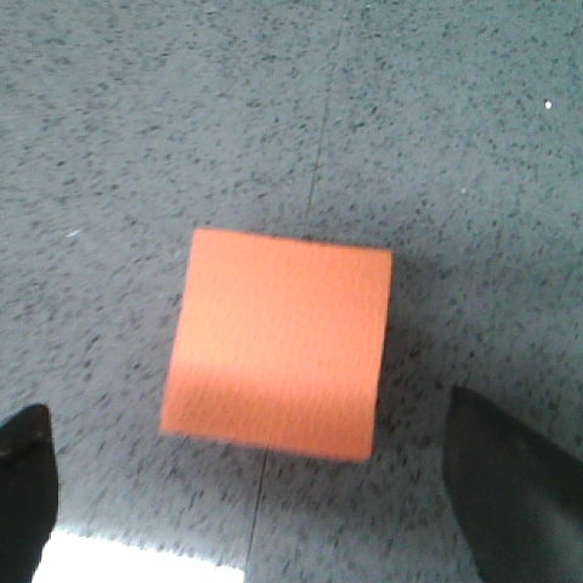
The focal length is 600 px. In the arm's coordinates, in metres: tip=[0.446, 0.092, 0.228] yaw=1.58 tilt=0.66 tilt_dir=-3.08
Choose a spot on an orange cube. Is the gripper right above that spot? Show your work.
Orange cube: at (279, 346)
Spot straight below the gripper: (262, 447)
Gap right in the image ≈ 0.006 m
Gap up in the image ≈ 0.028 m
Image right, in the arm's axes = (cos(yaw), sin(yaw)) = (cos(1.58), sin(1.58)) = (-0.009, 1.000)
Image up, in the arm's axes = (-sin(yaw), cos(yaw)) = (-1.000, -0.009)
Move = gap right × image right + gap up × image up = 0.006 × (-0.009, 1.000) + 0.028 × (-1.000, -0.009) = (-0.028, 0.006) m
Target = tip + move = (0.446, 0.092) + (-0.028, 0.006) = (0.418, 0.098) m
Distance to move = √((-0.028)² + 0.006²) = 0.029 m
Lined up (within 0.02 m)? 0.029 ≥ 0.02, so no
